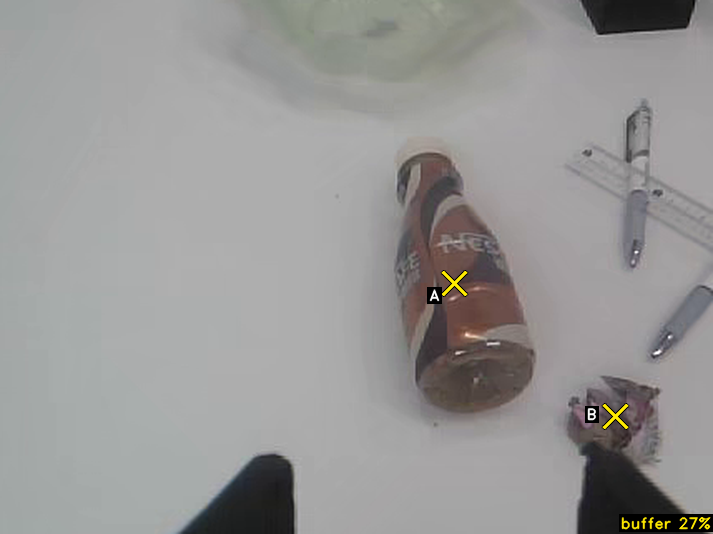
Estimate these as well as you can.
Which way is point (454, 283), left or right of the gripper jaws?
The answer is right.
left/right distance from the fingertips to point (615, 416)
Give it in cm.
Something like 8.6 cm right.
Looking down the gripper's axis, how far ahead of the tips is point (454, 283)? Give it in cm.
25.3 cm along the approach axis.
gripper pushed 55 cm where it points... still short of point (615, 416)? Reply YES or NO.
NO
